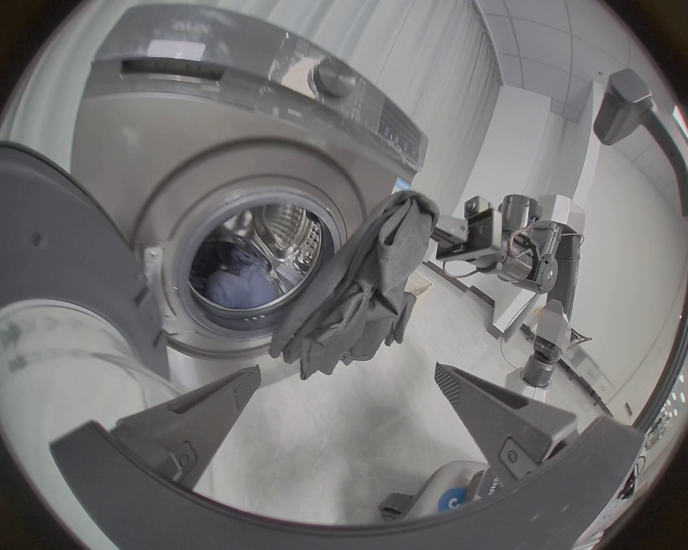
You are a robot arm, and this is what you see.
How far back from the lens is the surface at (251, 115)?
Roughly 157 millimeters.
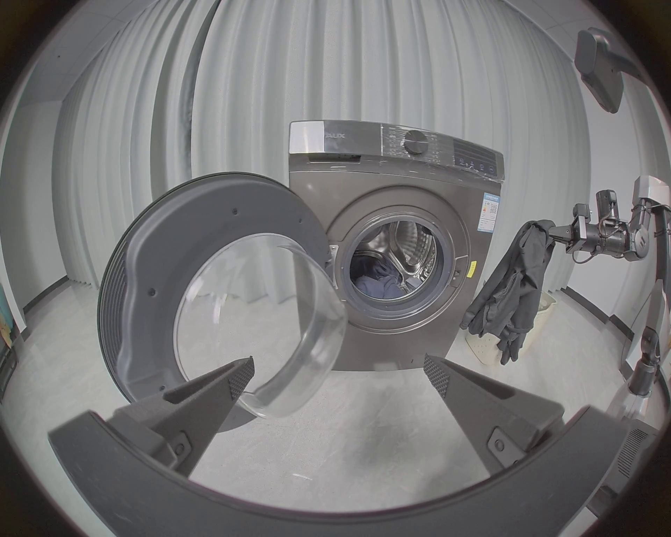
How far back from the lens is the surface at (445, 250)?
Roughly 464 millimeters.
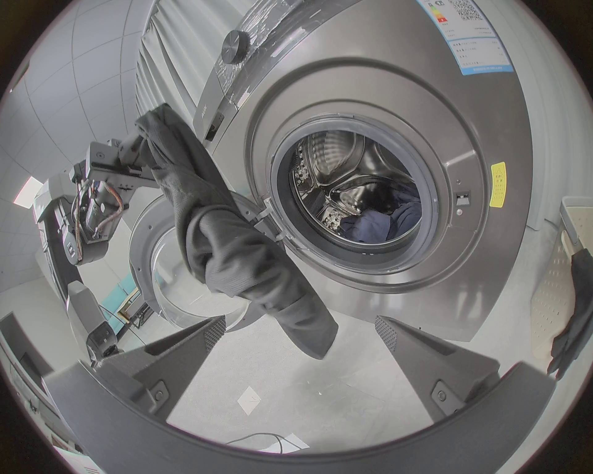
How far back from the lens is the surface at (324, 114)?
Roughly 183 millimeters.
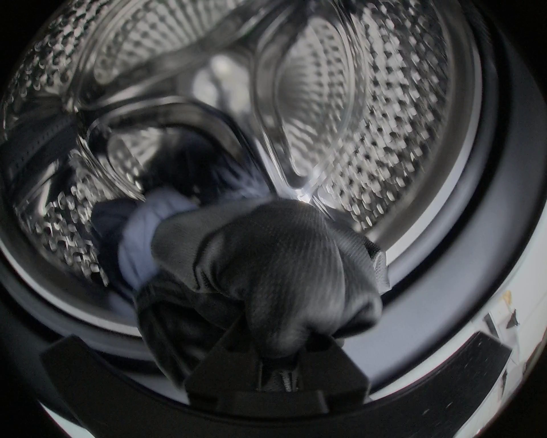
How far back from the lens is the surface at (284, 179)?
Roughly 285 millimeters.
